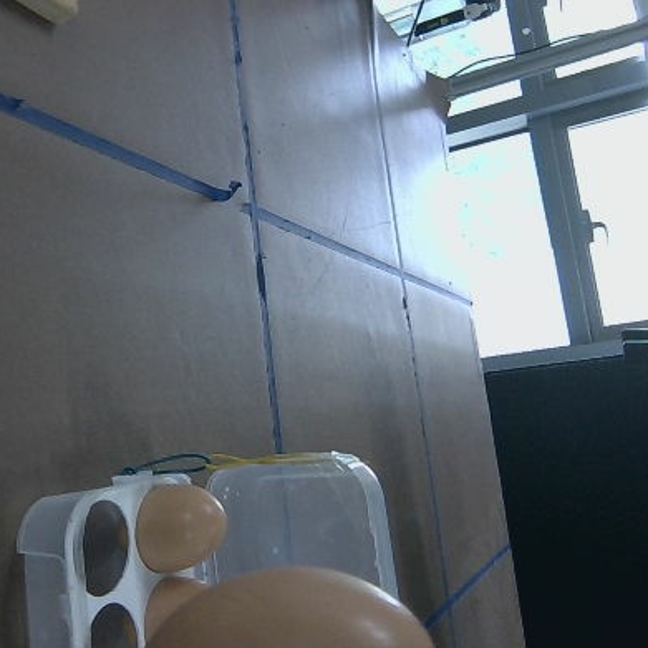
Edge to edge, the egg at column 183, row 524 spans 1.8 inches.
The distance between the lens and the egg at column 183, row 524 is 14.9 inches.
